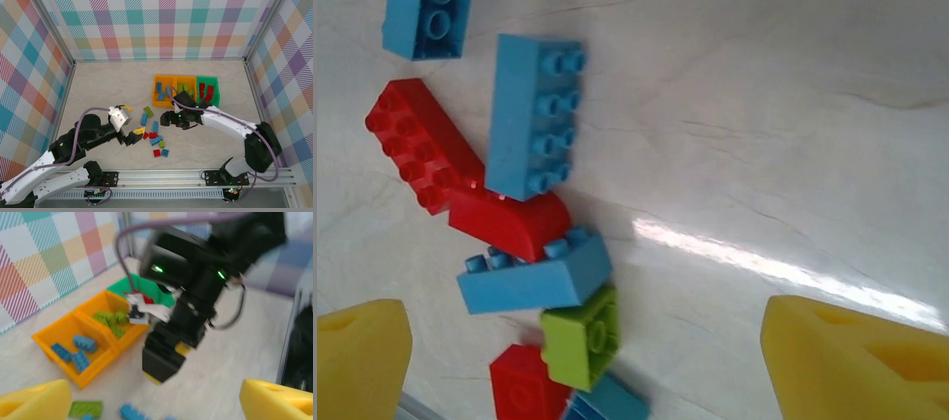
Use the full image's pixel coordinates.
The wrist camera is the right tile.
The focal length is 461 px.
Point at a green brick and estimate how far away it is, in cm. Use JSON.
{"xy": [580, 334], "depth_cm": 18.2}
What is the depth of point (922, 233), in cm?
14.6
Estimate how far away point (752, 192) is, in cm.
16.9
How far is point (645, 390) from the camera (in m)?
0.210
